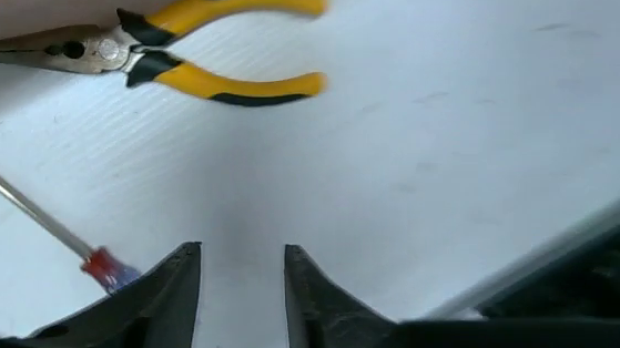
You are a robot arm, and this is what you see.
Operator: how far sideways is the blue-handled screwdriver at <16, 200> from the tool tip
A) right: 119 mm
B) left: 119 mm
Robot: B) left: 119 mm
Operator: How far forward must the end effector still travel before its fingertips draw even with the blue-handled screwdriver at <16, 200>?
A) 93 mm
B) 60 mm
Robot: B) 60 mm
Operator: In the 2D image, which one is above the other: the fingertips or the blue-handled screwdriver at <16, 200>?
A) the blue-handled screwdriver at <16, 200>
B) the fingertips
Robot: A) the blue-handled screwdriver at <16, 200>
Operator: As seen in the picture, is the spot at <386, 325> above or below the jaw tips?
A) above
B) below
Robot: B) below
